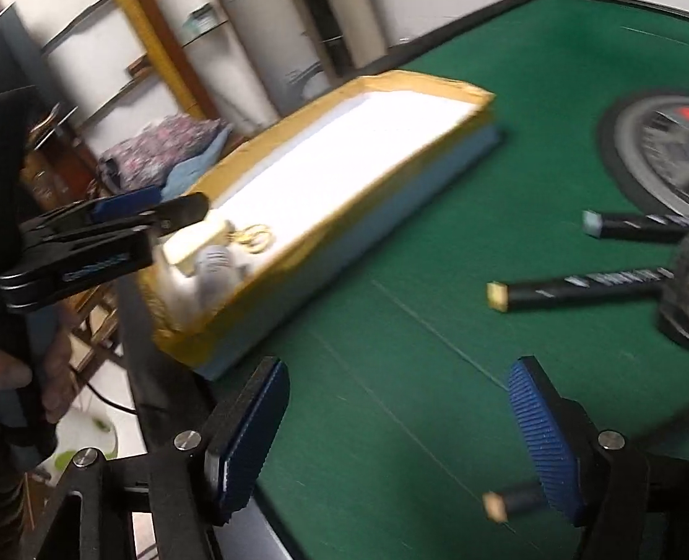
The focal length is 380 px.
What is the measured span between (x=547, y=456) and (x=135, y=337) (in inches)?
12.11

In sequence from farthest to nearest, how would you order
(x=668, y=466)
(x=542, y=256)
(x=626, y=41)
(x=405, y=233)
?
(x=626, y=41) → (x=405, y=233) → (x=542, y=256) → (x=668, y=466)

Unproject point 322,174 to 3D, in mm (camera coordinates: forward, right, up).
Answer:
(303, -19, 86)

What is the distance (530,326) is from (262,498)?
164 millimetres

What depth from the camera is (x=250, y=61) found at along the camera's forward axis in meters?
1.537

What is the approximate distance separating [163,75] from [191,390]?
169.7 cm

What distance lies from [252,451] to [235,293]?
0.444ft

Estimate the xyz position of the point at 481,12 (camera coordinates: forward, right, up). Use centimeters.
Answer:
(46.5, 20.4, 42.5)

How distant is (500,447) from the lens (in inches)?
5.71

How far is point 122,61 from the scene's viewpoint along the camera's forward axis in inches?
51.03

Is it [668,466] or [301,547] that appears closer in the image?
[668,466]

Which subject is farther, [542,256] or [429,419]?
[542,256]

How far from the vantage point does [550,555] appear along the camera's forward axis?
4.22 inches

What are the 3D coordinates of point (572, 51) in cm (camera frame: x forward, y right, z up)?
(31.8, 25.3, 26.3)

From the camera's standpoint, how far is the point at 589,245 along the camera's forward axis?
0.183 metres

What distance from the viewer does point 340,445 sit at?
176 millimetres

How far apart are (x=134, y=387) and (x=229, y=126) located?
61.90 inches

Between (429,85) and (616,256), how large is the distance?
207 millimetres

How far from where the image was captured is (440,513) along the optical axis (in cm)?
13.8

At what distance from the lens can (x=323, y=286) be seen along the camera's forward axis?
0.239 meters

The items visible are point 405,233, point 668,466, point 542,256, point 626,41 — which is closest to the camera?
point 668,466

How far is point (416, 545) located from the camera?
0.436 feet

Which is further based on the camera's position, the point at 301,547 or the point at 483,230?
the point at 483,230
